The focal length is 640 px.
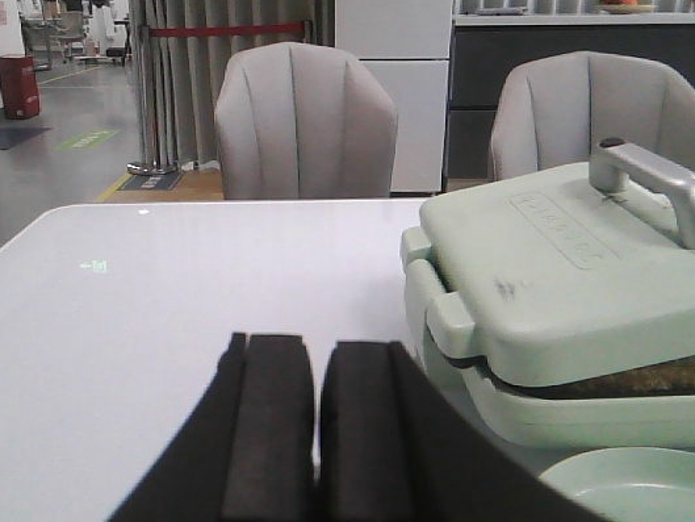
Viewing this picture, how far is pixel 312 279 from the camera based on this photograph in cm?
66.3

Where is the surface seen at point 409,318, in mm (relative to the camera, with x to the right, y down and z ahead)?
(48, 45, 503)

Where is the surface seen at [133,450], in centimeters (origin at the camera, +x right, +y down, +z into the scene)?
(-13.6, 12.0, 41.4)

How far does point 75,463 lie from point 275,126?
138.4 centimetres

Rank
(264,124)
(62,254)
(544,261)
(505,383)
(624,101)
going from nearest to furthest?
(505,383) < (544,261) < (62,254) < (624,101) < (264,124)

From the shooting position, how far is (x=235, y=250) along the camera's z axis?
0.738m

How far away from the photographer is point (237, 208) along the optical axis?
88.4 cm

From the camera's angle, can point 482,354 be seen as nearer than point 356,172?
Yes

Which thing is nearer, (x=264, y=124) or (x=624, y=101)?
(x=624, y=101)

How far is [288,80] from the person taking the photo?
1710 mm

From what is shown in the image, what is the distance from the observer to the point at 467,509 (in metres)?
0.068

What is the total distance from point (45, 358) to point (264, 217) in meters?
0.382

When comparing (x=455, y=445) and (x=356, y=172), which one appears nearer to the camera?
(x=455, y=445)

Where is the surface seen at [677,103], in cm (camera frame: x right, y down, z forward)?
(66.4, -31.9, 131.9)

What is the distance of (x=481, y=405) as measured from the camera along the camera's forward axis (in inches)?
15.23

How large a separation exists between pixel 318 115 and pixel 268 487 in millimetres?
1701

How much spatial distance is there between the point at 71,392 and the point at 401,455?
17.42 inches

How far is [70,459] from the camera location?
1.330 ft

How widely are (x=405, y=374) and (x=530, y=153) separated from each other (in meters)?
1.319

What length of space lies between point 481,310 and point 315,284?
0.288 metres

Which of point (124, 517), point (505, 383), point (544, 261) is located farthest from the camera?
point (544, 261)

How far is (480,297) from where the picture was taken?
39.9 centimetres

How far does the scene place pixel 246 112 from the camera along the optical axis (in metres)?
1.632
